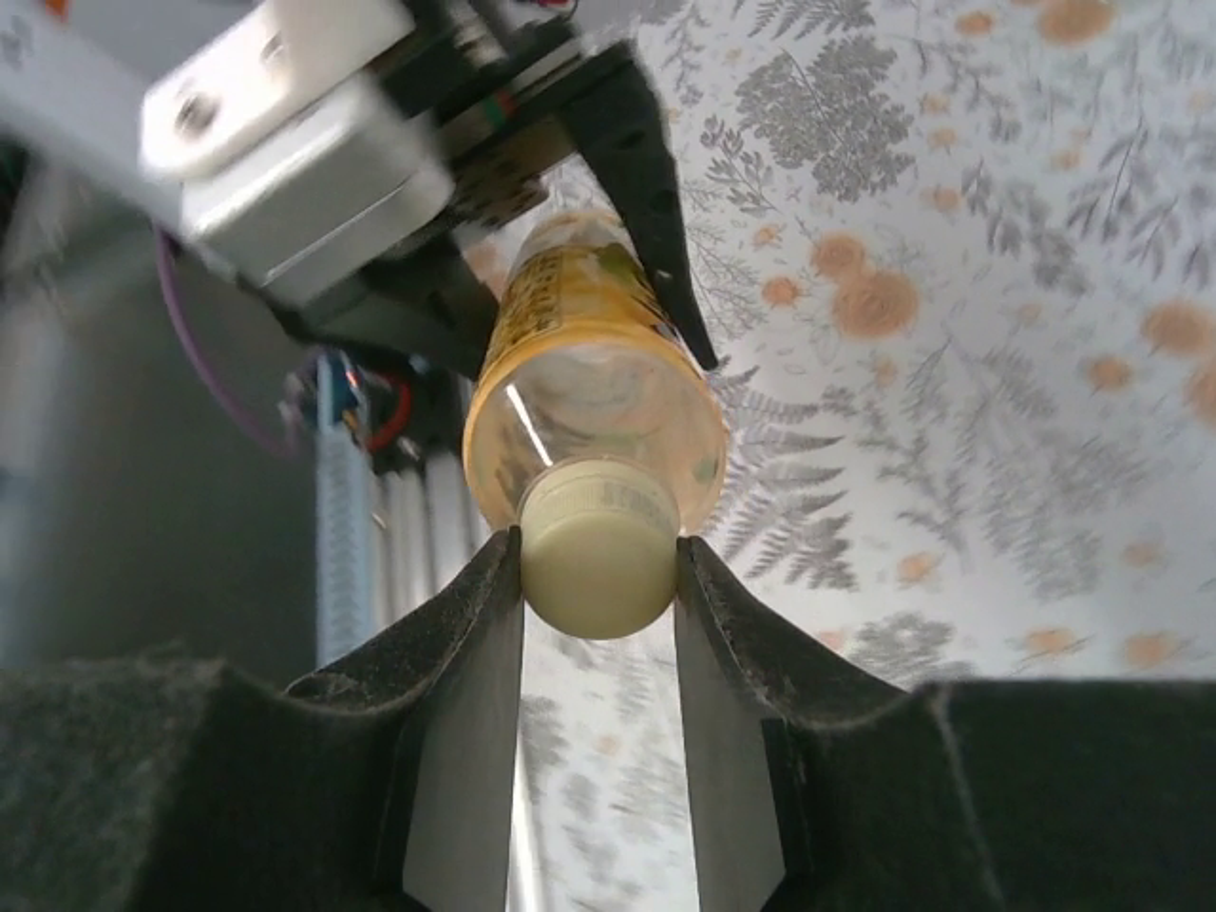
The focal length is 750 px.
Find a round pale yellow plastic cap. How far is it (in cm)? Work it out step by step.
Location: (597, 521)
Edge pixels: (600, 460), (600, 639)
Apparent size = 639 - 460 = 179 px
Actual size ≈ 3.4 cm
Distance from the camera = focal length · actual size / apparent size = 750 · 3.4 / 179 = 14.2 cm
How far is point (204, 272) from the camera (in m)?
0.715
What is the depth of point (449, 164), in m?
0.178
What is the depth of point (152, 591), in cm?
55.9
